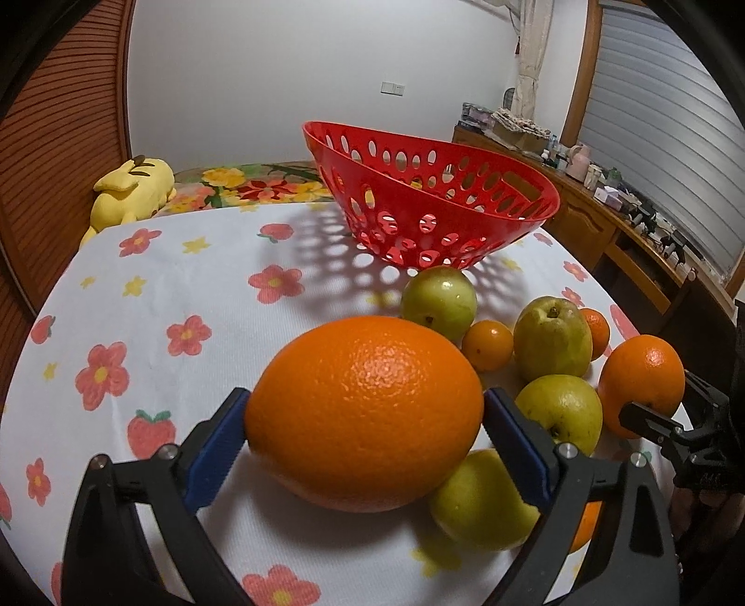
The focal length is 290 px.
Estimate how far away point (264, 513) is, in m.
0.101
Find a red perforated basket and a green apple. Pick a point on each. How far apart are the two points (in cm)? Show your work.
Red perforated basket: pixel (428, 196), depth ≈ 15.4 cm
Green apple: pixel (437, 298), depth ≈ 16.3 cm
Gap across the image ≈ 5.9 cm
Depth gap = 16.3 − 15.4 = 0.9 cm
Straight-line distance = √(gap across the image² + depth gap²) = √(5.9² + 0.9²) = 6.0 cm
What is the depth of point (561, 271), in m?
0.318
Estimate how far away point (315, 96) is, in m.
1.528
